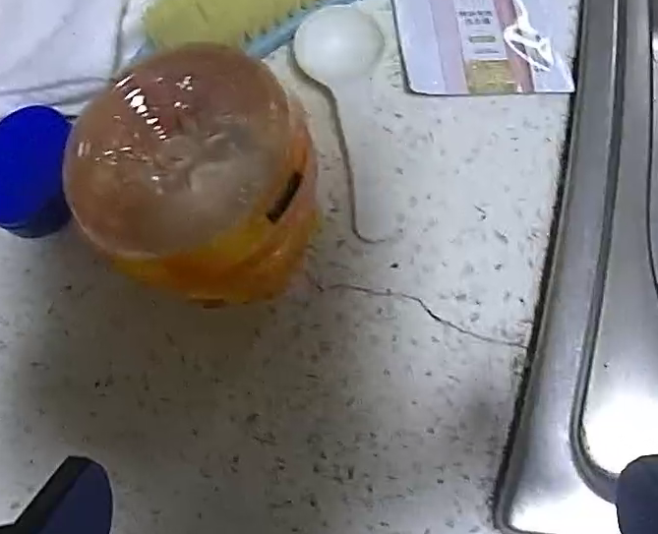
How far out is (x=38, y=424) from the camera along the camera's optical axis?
172mm

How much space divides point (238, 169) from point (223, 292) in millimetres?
36

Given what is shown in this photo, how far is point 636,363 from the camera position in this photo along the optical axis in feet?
0.52

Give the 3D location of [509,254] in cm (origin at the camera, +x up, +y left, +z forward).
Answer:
(0.4, -5.3, 17.1)

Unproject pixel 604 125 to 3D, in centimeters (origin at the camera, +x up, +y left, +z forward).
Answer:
(4.7, -9.0, 17.7)

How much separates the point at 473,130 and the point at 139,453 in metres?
0.14

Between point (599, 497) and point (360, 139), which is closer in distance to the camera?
point (599, 497)

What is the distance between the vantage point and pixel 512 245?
0.562 ft

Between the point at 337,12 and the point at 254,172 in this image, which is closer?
the point at 254,172

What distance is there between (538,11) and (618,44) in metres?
0.03

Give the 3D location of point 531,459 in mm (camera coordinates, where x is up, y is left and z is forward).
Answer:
(-53, -55, 150)

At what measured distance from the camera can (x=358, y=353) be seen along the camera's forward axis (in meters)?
0.17

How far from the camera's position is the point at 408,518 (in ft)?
0.50

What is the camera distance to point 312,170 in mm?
152

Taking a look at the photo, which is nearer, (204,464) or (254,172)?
(254,172)

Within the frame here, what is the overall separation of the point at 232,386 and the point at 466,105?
0.12 m

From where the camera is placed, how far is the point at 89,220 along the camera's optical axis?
131 millimetres

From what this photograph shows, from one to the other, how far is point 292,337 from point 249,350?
0.01m

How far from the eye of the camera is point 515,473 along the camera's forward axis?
0.491 ft

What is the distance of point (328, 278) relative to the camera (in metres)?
0.17

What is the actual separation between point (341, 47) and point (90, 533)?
6.37 inches
